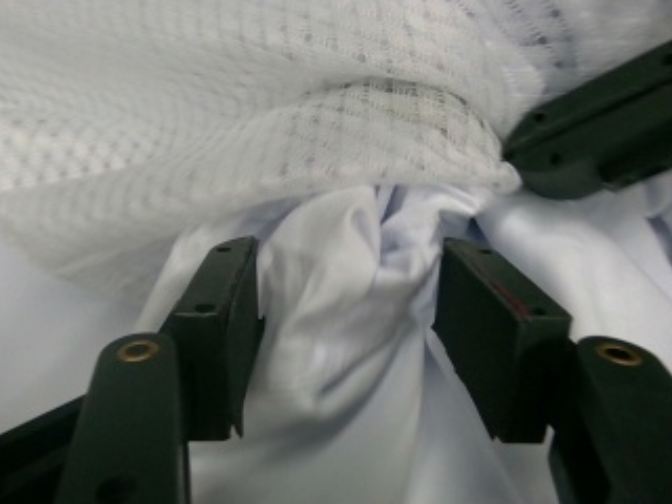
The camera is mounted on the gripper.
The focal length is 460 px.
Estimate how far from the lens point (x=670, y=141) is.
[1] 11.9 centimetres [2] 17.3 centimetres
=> 1
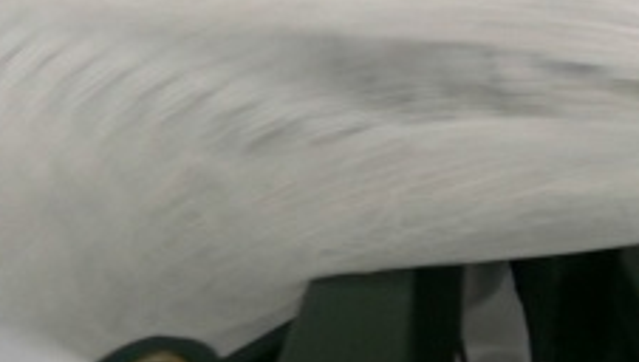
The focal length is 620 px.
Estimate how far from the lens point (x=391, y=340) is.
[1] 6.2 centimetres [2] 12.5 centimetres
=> 1
